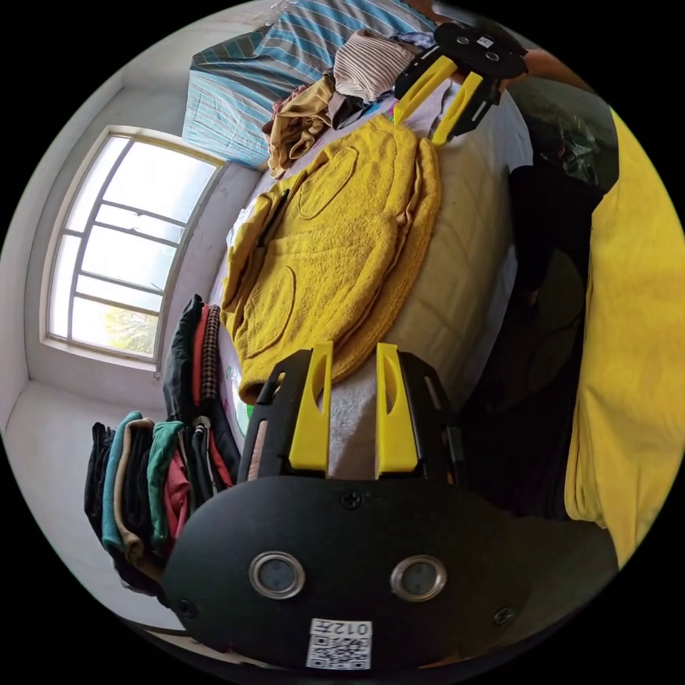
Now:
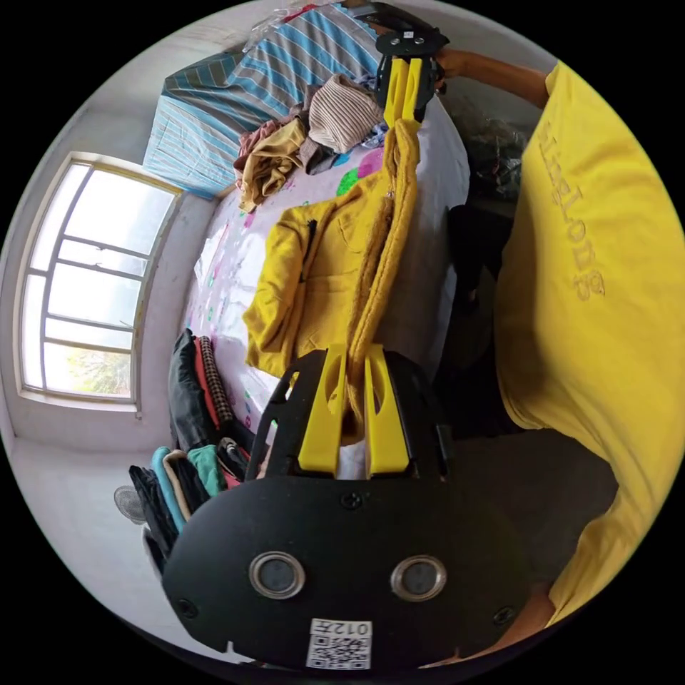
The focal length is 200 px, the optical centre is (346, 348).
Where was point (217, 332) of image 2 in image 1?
hidden
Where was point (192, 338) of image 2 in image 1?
[199, 305]
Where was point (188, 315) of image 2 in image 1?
[215, 284]
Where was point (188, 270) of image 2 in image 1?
[223, 241]
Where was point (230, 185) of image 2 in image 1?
[270, 157]
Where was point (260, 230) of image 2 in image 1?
hidden
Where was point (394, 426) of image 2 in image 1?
moved
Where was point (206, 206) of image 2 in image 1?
[249, 178]
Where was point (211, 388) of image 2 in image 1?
[203, 360]
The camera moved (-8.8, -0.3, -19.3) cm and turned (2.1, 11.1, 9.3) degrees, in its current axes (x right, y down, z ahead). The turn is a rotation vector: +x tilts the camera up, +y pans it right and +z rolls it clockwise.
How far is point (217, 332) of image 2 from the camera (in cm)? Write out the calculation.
In image 1: hidden, so can't triangulate
Depth by eye ≈ 93.9 cm
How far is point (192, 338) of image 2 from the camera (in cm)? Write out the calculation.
In image 1: (199, 305)
Lens distortion: too large to triangulate
Depth by eye ≈ 83.8 cm
